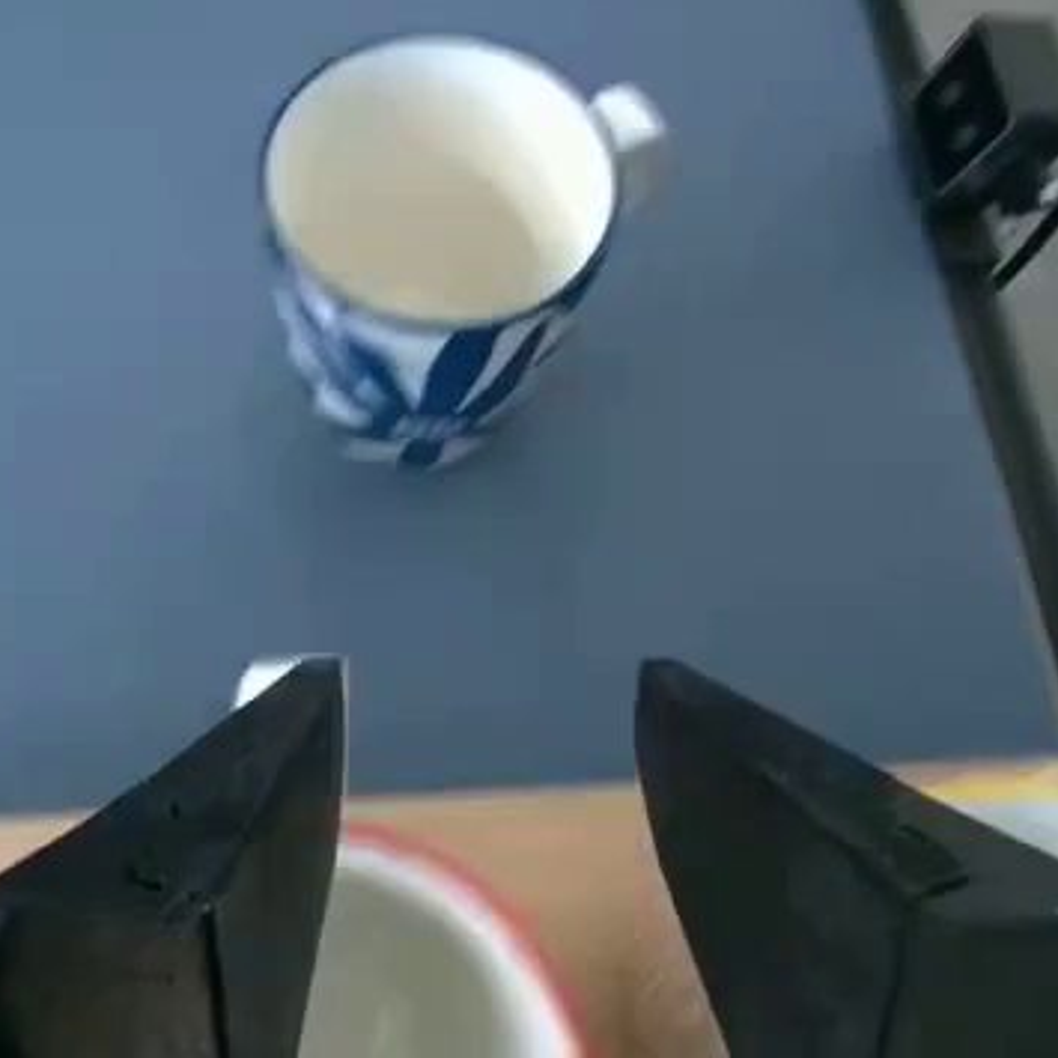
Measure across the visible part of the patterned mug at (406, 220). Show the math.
Real size: about 8.4 cm
Edges: (269, 138), (568, 317)
Size in pixels = sqrt((568 - 269)^2 + (317 - 138)^2) = 348 px
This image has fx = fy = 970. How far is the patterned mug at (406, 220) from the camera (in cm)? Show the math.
Depth = focal length * real size / size in pixels = 970 * 8.4 / 348 = 23.4 cm
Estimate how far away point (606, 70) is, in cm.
36.9
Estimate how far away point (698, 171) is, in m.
0.358
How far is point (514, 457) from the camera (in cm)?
32.0
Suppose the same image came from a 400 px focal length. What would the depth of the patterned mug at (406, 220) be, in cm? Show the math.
Depth = focal length * real size / size in pixels = 400 * 8.4 / 348 = 9.7 cm
